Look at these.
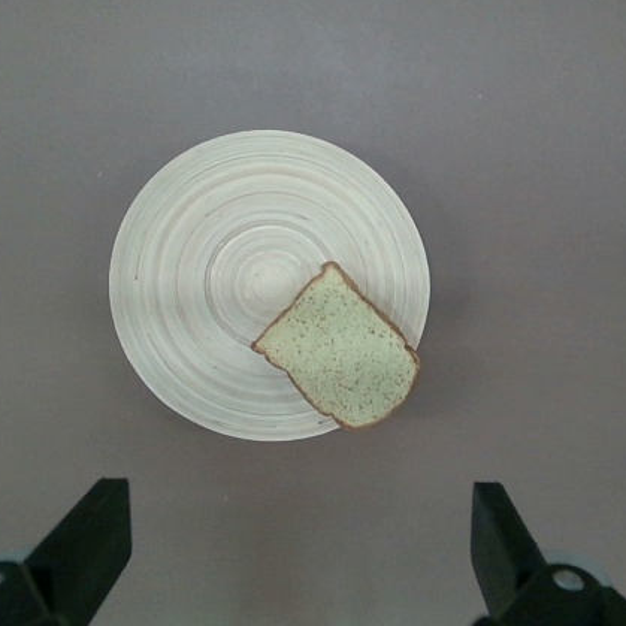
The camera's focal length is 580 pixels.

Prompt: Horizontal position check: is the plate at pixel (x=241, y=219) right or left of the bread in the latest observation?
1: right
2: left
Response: 2

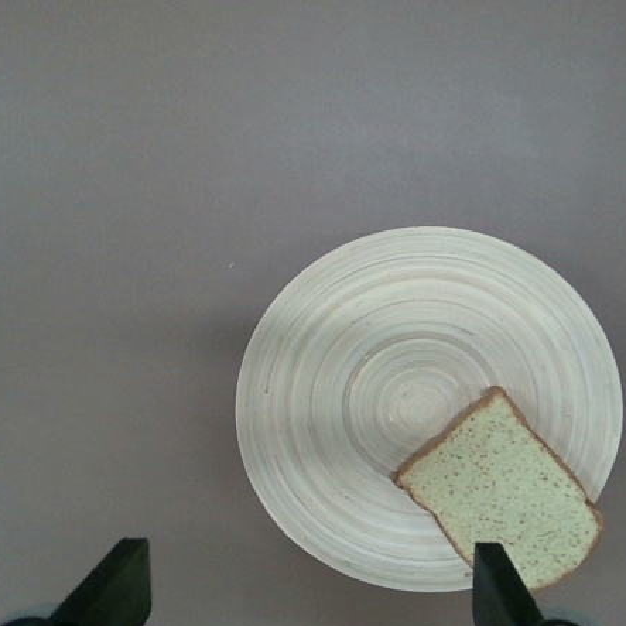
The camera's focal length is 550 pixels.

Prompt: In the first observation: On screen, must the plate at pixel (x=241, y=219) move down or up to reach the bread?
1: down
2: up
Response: 1

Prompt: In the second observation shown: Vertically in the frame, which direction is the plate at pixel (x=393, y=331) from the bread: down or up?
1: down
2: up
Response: 2

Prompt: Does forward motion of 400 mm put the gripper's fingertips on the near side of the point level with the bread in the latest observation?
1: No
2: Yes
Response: 1

